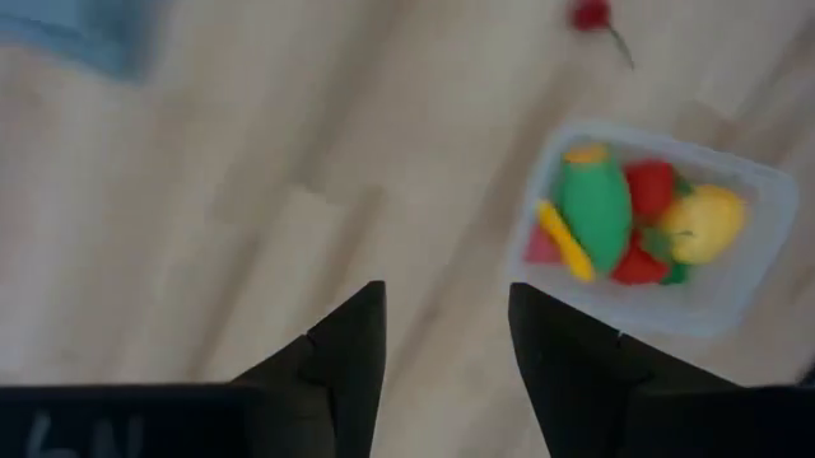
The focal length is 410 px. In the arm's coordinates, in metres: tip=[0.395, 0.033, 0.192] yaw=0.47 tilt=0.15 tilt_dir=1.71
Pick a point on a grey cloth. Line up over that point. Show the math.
Grey cloth: at (94, 31)
Going straight down, the gripper lands at: (412, 201)
Offset right in the picture: about -0.198 m
Offset up in the picture: about 0.112 m
Picture right, in the arm's axes = (cos(yaw), sin(yaw)) = (cos(0.47), sin(0.47)) = (0.892, 0.453)
Picture up, in the arm's axes = (-sin(yaw), cos(yaw)) = (-0.453, 0.892)
Move = offset right * picture right + offset up * picture up = -0.198 * (0.892, 0.453) + 0.112 * (-0.453, 0.892) = (-0.227, 0.010) m
New position = tip + move = (0.395, 0.033) + (-0.227, 0.010) = (0.168, 0.043) m
Length of the move = sqrt((-0.227)^2 + 0.010^2) = 0.227 m
Lined up already (within 0.02 m)? 0.227 >= 0.02, so no
